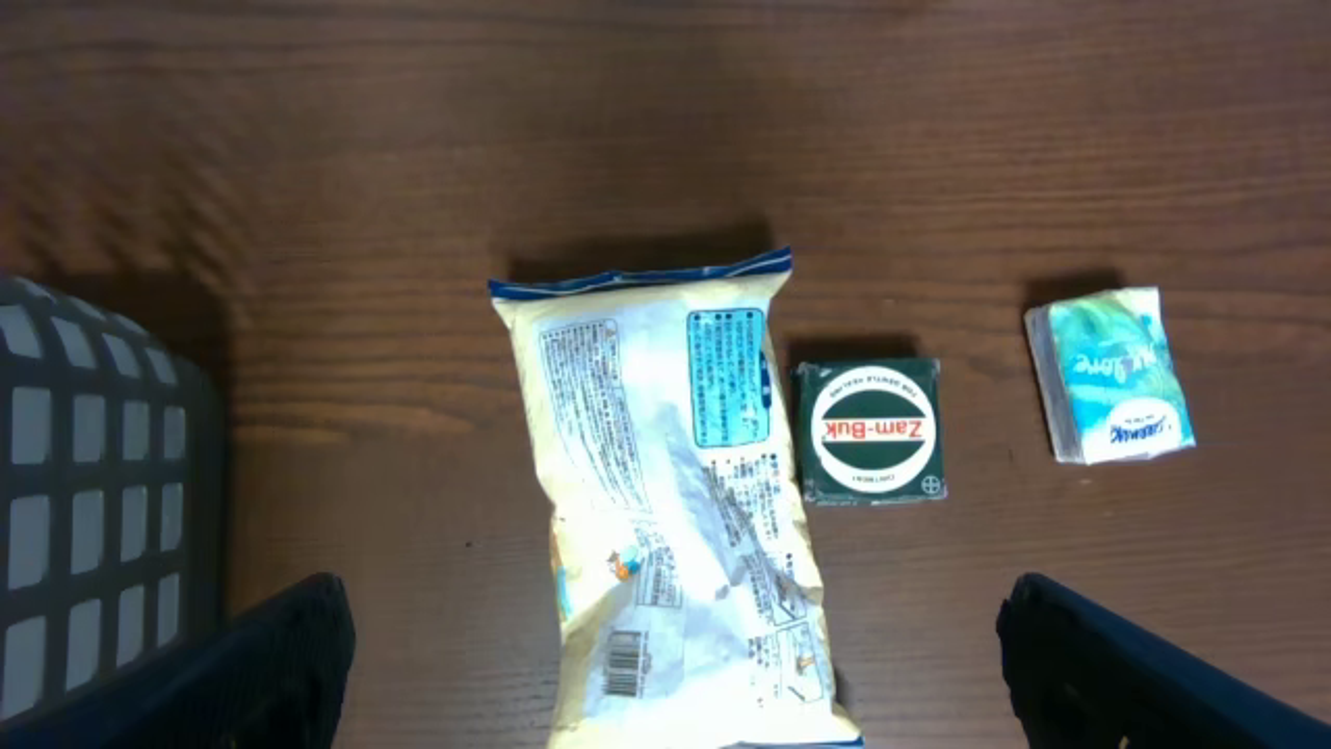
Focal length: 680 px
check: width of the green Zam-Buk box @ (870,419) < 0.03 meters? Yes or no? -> No
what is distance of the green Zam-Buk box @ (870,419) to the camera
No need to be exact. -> About 30 centimeters
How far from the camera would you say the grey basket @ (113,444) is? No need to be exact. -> About 24 centimeters
